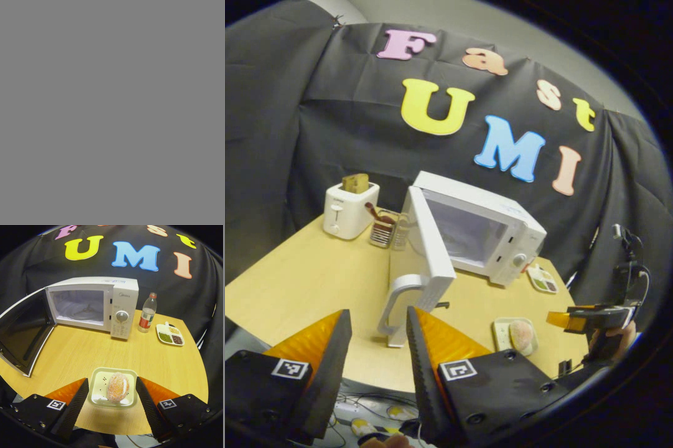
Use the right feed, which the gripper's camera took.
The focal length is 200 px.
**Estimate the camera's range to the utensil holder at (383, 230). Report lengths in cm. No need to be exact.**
63

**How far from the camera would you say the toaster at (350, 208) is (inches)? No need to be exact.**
22

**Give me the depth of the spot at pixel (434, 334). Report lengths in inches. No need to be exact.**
4

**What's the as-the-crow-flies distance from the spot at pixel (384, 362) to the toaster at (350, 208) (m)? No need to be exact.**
0.50

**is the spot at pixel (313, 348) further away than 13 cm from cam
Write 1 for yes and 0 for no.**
0

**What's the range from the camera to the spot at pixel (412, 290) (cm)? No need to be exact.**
26

